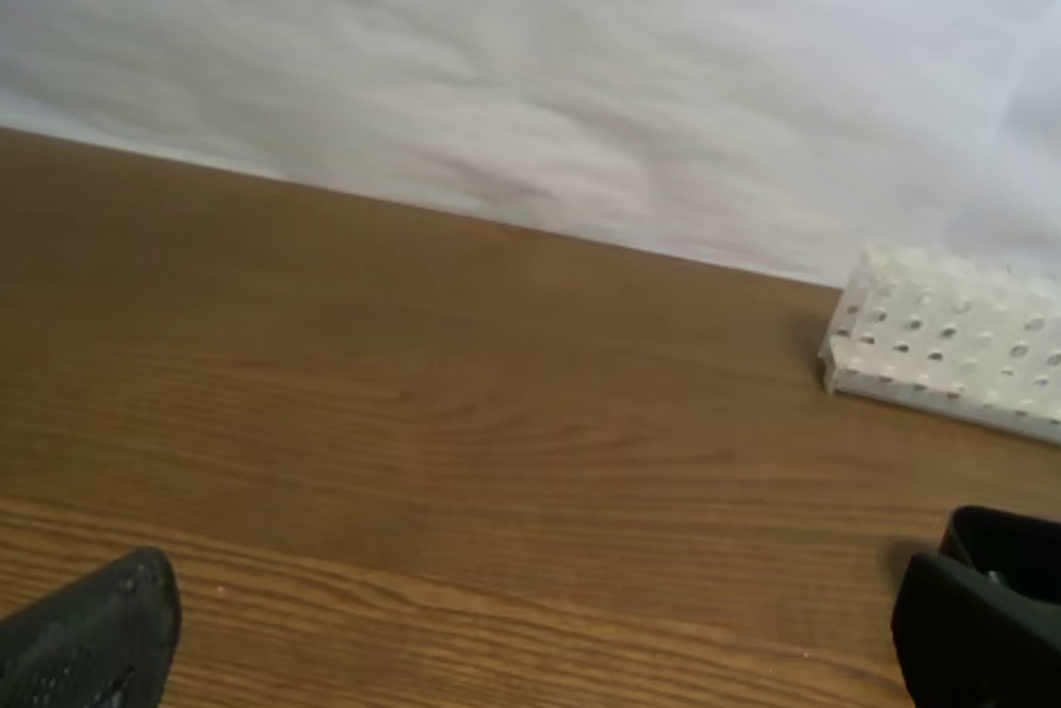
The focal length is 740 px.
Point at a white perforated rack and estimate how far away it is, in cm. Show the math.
Location: (989, 347)
Opposite edges: (977, 423), (1014, 277)
Span in the image = sqrt((1014 - 977)**2 + (423 - 277)**2) = 151 px
Real span ~ 9.6 cm
Distance = focal length * real span / span in the image = 740 * 9.6 / 151 = 47.0 cm
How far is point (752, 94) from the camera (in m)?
0.572
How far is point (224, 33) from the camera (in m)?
0.582
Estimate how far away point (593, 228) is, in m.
0.643
